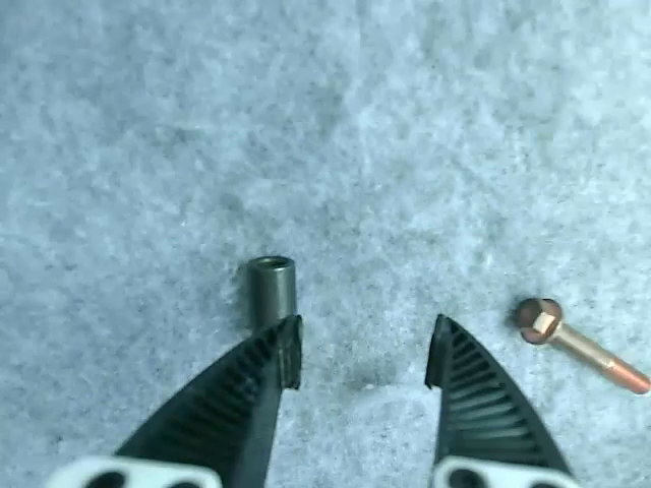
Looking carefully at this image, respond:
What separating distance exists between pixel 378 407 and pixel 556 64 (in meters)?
0.156

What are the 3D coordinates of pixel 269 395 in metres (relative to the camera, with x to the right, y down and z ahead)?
(-0.016, 0.035, 0.106)

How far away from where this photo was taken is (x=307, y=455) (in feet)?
0.675

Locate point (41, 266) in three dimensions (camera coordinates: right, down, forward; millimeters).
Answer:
(-111, 8, 173)

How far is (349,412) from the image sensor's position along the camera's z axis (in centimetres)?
20.2

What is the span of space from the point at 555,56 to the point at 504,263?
0.081 m

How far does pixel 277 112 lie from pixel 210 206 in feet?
0.143

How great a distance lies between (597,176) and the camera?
0.185 meters

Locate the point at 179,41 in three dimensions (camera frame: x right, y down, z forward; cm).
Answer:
(-5.4, -7.0, 15.8)

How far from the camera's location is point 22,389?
0.186 meters

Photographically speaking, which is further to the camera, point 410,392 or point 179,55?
point 410,392

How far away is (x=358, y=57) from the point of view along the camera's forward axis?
0.165 meters

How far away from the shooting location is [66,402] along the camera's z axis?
19.0cm

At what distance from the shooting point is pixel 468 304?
0.194 m

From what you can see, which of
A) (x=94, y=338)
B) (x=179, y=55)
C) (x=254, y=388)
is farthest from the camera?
(x=94, y=338)

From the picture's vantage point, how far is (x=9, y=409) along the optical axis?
0.616 feet

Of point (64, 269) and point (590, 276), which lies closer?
point (64, 269)

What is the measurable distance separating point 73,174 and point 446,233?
0.142 m

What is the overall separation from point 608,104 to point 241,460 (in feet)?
0.594

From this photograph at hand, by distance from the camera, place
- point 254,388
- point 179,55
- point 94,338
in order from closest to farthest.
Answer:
point 254,388 < point 179,55 < point 94,338

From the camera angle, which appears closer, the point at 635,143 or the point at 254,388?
the point at 254,388

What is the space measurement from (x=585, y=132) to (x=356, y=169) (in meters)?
0.091

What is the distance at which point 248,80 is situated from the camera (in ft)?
0.537
